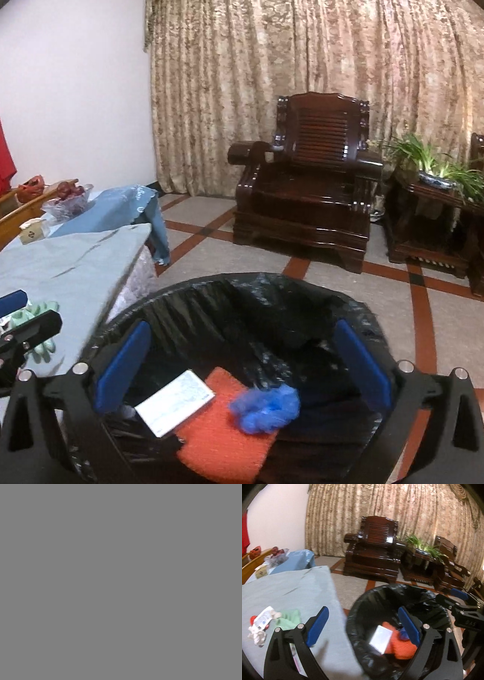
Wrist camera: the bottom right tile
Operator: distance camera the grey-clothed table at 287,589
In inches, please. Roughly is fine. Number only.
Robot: 12
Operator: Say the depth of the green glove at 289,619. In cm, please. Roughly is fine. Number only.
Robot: 20
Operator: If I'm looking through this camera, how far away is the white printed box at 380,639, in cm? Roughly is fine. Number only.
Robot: 26
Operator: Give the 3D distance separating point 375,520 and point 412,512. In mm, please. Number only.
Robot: 816
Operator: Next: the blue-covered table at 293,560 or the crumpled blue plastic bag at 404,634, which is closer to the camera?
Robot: crumpled blue plastic bag
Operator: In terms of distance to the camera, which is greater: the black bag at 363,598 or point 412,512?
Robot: point 412,512
